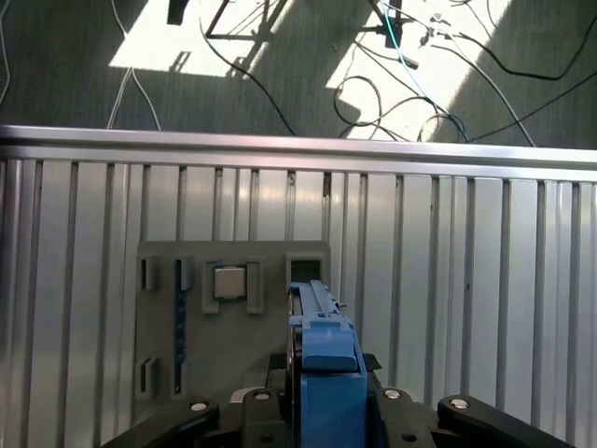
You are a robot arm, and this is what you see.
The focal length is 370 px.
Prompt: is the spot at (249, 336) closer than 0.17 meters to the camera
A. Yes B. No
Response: B

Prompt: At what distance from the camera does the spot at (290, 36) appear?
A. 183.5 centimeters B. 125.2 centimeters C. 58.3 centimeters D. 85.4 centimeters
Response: B

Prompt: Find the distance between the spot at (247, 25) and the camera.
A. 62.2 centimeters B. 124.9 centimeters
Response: B

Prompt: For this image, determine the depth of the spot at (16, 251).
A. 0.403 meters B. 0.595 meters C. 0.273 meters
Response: A

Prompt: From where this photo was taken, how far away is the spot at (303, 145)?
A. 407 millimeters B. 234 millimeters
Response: A

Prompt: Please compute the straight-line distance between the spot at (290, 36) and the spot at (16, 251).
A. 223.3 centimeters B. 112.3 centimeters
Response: B

